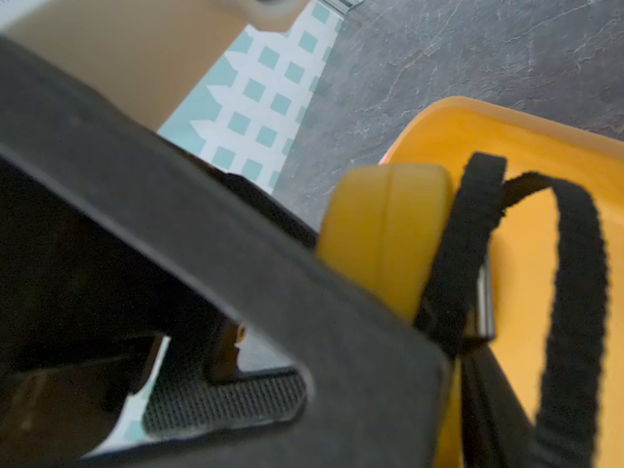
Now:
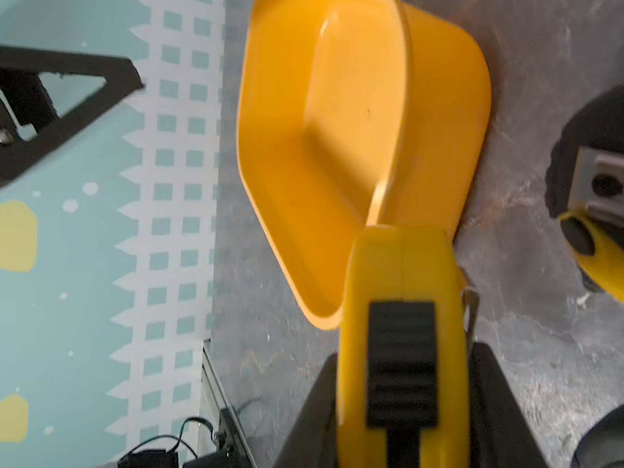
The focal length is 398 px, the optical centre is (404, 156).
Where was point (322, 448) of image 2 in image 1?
on the gripper
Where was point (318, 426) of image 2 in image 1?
on the gripper
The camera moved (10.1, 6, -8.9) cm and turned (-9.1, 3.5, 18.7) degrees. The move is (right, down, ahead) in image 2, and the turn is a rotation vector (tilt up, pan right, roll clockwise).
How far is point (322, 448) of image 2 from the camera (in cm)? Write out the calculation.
In image 1: it moves with the camera, so can't triangulate
Estimated depth ≈ 6.8 cm
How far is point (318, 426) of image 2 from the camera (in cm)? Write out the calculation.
In image 1: it moves with the camera, so can't triangulate
Estimated depth ≈ 7.1 cm
